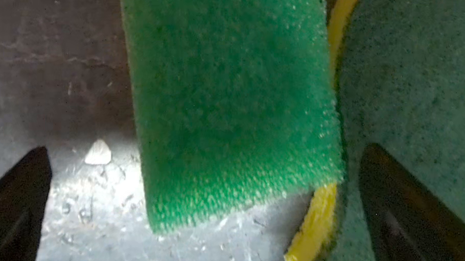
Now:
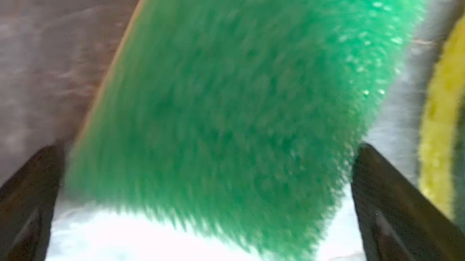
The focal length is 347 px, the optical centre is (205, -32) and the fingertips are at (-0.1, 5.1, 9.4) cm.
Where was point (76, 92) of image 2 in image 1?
[22, 59]
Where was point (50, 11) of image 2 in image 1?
out of view
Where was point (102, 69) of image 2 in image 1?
[45, 39]
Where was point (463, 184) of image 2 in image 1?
[340, 118]
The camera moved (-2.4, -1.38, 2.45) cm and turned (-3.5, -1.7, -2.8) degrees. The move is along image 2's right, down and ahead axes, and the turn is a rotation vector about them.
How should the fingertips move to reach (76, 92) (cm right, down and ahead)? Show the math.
In image 1: (22, 59)
Lens distortion: small
With the camera's turn undone = (22, 59) rotated by (3.5, 1.7, 2.8) degrees = (34, 27)
Shift in y = 27 - 92 = -65 px
Pixels from centre = 27 - (-32) = 59 px
Depth = (focal length · move down - pixels from centre · move ahead) / shift = (347 · (-1.38) - 59 · 2.45) / (-65) = (-478.86 - 144.55) / (-65) = -623.41 / (-65) = 9.6 cm
Right of the camera ≈ -3.6 cm
Down from the camera ≈ 3.2 cm
Offset = (right, down, depth) - fingertips = (-3.6, 3.2, 9.6) - (-0.1, 5.1, 9.4) = (-3.5, -1.9, 0.2) cm
Between the fingers? maybe
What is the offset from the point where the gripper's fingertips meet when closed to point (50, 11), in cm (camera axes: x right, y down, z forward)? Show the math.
In image 1: out of view, so can't triangulate
Depth by eye ≈ 9.5 cm
Right of the camera = (x - centre x) · depth / focal length = (50 - 205) · 9.5 / 347 = -4.2 cm
Down from the camera = (y - centre y) · depth / focal length = (11 - (-32)) · 9.5 / 347 = 1.2 cm
Offset = (right, down, depth) - fingertips = (-4.2, 1.2, 9.5) - (-0.1, 5.1, 9.4) = (-4.1, -3.9, 0.1) cm
Between the fingers? no
